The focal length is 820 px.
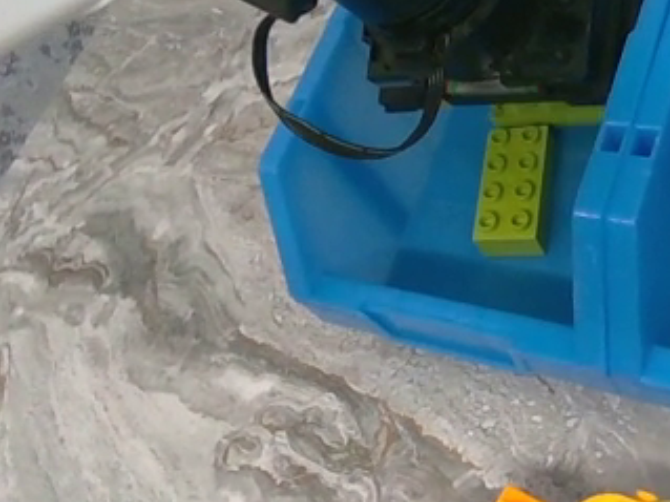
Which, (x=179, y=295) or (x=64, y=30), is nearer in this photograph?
(x=179, y=295)

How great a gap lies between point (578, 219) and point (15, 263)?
17.01 inches

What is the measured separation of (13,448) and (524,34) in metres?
0.383

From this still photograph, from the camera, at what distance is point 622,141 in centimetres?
27.6

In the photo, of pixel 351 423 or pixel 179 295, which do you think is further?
pixel 179 295

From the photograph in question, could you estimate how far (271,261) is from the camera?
47.6cm

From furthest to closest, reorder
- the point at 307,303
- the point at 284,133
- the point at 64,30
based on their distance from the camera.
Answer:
1. the point at 64,30
2. the point at 307,303
3. the point at 284,133

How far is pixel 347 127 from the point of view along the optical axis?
38.1cm

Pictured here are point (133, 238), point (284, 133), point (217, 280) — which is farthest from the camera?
point (133, 238)

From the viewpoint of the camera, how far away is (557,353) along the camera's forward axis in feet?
1.023

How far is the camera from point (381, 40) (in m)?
0.302

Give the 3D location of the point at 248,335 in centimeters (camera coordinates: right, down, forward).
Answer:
(-4.7, 4.6, 45.9)

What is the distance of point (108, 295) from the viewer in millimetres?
525

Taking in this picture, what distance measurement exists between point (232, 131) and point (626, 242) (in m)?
0.332

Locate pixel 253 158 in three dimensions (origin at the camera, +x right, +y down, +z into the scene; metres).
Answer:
(-0.051, -0.058, 0.522)

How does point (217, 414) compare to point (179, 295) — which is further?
point (179, 295)

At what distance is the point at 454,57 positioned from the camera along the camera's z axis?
0.304 m

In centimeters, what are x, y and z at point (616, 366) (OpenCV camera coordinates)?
(10.4, 4.3, 29.7)

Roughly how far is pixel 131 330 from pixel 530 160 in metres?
0.258

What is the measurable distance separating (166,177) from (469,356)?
0.894 feet

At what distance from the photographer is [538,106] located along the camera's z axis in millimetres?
402

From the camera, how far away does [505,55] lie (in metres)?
0.310

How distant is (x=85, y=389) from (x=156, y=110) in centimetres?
20.5
